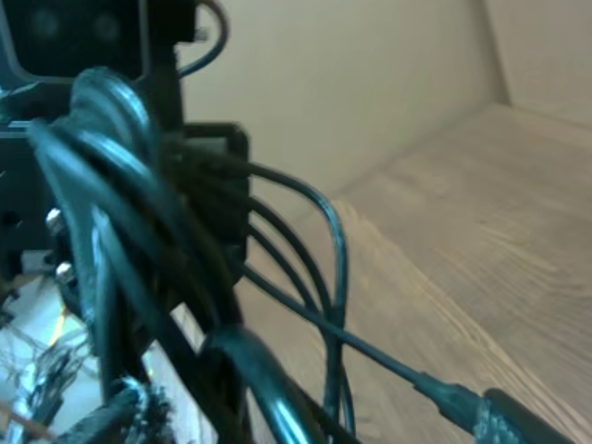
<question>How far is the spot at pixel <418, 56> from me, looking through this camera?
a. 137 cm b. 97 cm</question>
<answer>b. 97 cm</answer>
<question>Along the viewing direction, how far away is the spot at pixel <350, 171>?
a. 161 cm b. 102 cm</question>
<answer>b. 102 cm</answer>
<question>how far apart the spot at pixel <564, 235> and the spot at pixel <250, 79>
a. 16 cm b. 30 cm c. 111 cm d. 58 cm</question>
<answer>d. 58 cm</answer>
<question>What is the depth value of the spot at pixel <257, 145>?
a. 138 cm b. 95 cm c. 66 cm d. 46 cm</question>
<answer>b. 95 cm</answer>
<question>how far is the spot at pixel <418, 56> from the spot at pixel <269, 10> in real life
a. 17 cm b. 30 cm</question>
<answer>b. 30 cm</answer>
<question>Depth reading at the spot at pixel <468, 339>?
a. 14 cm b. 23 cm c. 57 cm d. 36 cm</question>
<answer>c. 57 cm</answer>
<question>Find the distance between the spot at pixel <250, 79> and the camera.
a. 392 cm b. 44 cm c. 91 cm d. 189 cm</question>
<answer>c. 91 cm</answer>
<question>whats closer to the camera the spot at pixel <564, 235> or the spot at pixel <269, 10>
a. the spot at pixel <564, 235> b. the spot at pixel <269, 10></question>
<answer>a. the spot at pixel <564, 235></answer>
